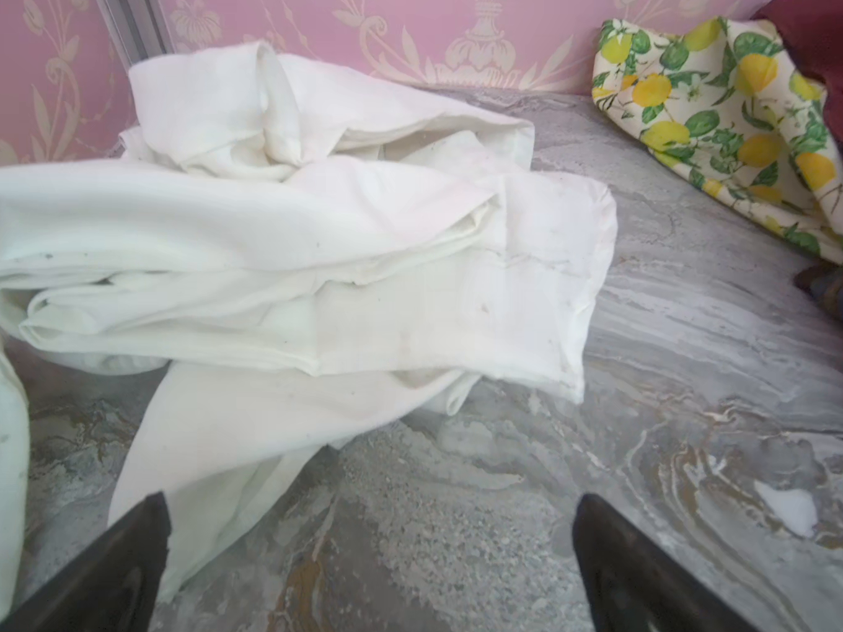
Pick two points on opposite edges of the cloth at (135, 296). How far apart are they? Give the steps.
Actual size ≈ 13.7 cm
Endpoints: (72, 163), (245, 530)
Size in pixels = sqrt((245 - 72)^2 + (530 - 163)^2) = 406 px
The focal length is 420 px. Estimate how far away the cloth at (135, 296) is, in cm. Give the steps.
Distance from the camera = focal length * actual size / size in pixels = 420 * 13.7 / 406 = 14.2 cm
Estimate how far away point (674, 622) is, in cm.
6.5
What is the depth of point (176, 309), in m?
0.155
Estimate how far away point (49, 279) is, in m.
0.152
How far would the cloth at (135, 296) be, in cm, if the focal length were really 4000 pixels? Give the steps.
Distance from the camera = focal length * actual size / size in pixels = 4000 * 13.7 / 406 = 135.0 cm
